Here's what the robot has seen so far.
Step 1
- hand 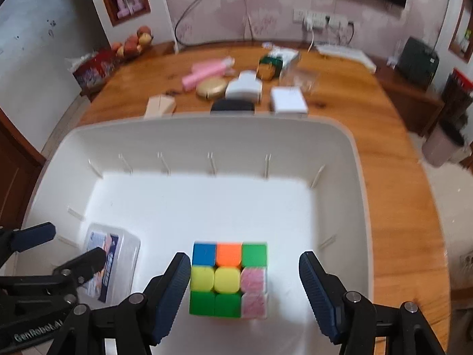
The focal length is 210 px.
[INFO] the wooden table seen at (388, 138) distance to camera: 0.262 m.
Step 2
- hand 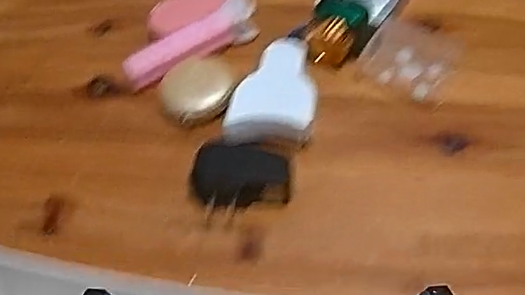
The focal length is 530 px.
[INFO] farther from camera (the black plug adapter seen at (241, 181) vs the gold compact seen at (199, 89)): The gold compact.
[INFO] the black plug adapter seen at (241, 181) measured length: 0.061 m.
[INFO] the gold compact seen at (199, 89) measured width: 0.056 m.
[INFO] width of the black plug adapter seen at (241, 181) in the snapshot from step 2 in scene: 0.040 m.
